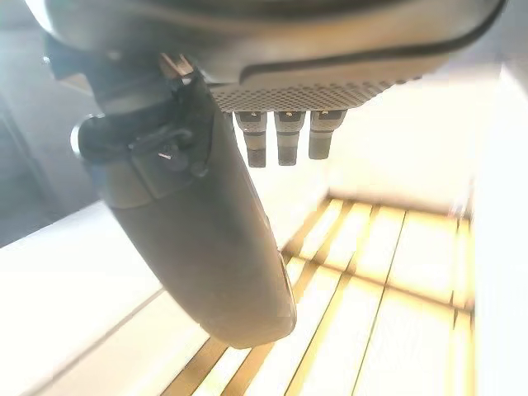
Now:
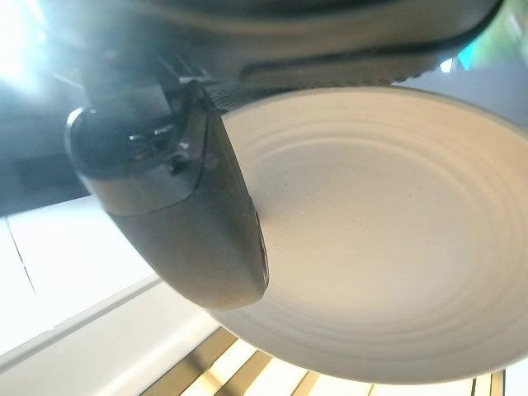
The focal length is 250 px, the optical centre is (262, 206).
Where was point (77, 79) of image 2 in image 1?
on the gripper
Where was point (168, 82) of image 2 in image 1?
on the gripper
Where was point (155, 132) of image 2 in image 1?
on the gripper
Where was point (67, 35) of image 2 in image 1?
on the gripper
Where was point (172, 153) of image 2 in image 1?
on the gripper
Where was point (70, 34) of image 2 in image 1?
on the gripper
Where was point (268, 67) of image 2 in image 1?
on the gripper
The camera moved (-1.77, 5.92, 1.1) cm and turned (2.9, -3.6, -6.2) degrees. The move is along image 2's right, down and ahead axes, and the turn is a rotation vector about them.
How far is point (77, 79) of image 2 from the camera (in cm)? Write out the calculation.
Match in image 1: it moves with the camera, so can't triangulate
Depth by eye ≈ 3.3 cm
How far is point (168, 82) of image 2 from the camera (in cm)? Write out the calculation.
Match in image 1: it moves with the camera, so can't triangulate
Depth by eye ≈ 4.1 cm
